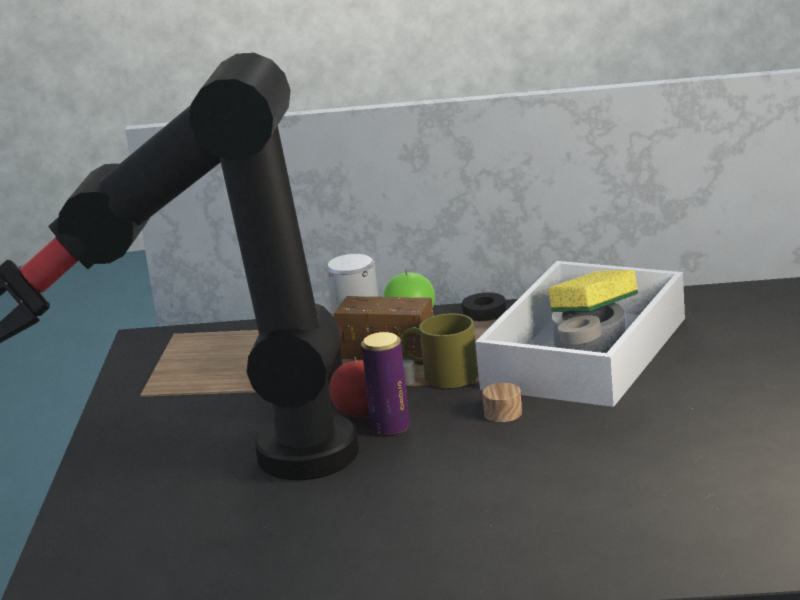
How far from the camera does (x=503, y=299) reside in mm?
2852

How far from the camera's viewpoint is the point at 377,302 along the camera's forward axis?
2.748 meters

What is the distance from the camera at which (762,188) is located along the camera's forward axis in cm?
316.7

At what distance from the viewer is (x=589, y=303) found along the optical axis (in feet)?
8.665

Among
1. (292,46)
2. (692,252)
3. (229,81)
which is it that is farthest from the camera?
(292,46)

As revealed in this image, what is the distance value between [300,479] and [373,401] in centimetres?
15.5

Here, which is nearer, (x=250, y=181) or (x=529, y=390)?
(x=250, y=181)

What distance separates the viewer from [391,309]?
8.921 ft

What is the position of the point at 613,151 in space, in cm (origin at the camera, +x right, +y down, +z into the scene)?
(36.2, -25.1, 315.1)

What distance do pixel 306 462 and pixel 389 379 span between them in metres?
0.165

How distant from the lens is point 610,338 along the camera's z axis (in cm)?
266.5

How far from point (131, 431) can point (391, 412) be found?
0.383 metres

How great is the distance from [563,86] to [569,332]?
2.778 m

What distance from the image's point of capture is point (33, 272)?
2.485 meters

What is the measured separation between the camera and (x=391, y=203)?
320.4 cm

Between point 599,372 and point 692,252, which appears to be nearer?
point 599,372

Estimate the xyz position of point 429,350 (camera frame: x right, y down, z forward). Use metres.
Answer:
(0.041, 0.071, 2.618)
